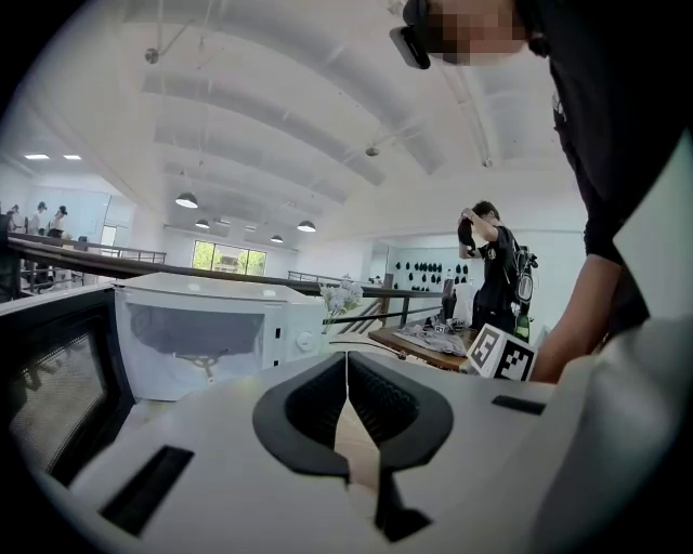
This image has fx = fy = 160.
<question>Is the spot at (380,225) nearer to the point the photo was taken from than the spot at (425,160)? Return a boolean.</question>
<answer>False</answer>
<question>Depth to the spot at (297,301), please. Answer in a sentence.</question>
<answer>I'd say 0.35 m.</answer>
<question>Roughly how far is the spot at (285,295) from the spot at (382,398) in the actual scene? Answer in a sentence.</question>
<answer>It comes to 0.36 m.</answer>
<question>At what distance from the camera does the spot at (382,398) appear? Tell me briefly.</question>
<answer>Somewhere near 0.07 m.</answer>
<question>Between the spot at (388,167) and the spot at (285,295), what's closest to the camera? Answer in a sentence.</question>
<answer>I'd say the spot at (285,295).</answer>
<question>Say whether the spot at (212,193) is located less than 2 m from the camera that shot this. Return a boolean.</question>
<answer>False</answer>
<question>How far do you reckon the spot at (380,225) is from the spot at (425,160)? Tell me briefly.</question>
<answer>About 1.76 m apart.</answer>
